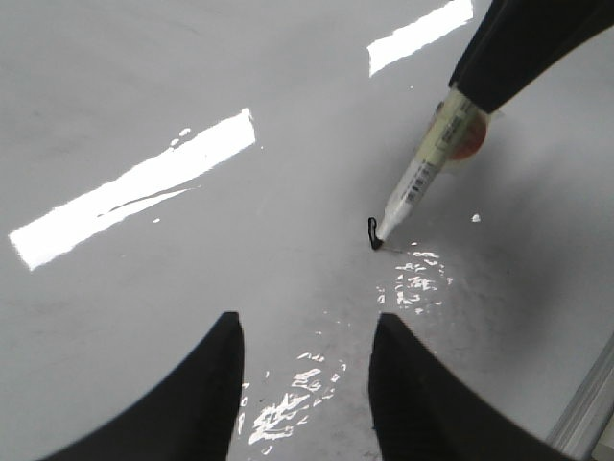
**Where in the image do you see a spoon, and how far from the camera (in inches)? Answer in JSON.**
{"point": null, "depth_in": null}

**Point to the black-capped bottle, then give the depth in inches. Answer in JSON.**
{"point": null, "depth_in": null}

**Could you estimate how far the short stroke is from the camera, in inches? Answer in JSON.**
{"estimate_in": 10.5}

